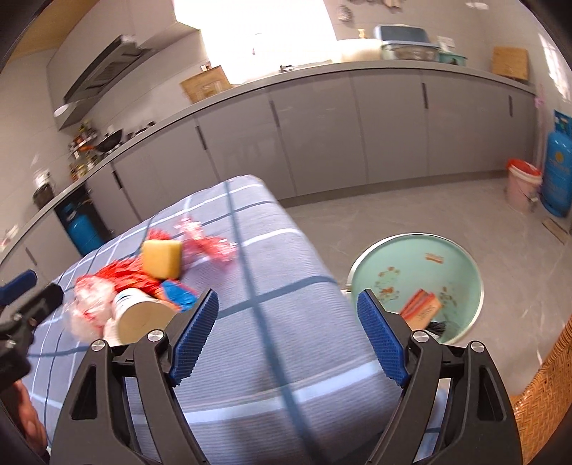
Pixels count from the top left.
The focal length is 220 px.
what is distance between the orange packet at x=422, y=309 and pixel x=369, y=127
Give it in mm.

980 mm.

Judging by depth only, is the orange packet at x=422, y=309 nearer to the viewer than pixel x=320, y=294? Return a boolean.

False

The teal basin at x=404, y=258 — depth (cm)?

37.8 cm.

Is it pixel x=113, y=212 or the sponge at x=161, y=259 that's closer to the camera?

The sponge at x=161, y=259.

